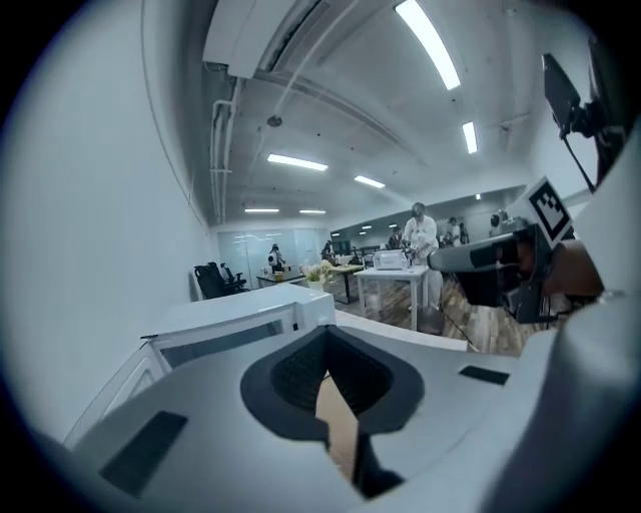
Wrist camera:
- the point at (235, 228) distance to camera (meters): 4.964
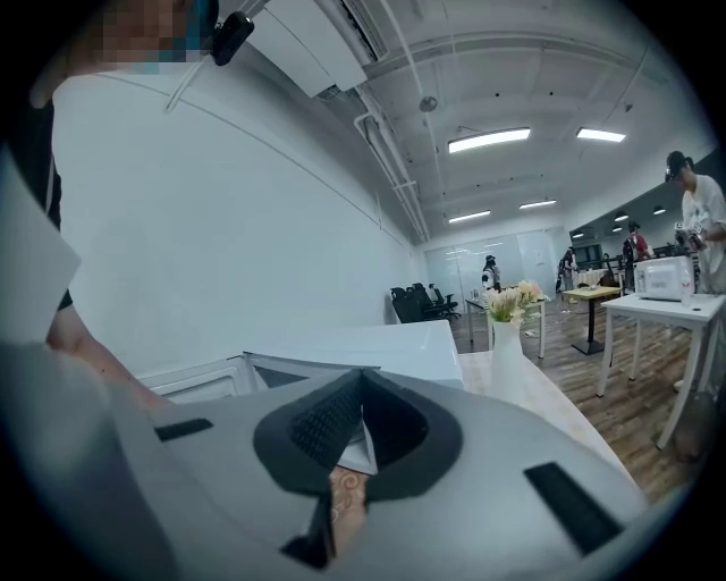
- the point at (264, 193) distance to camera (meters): 0.824
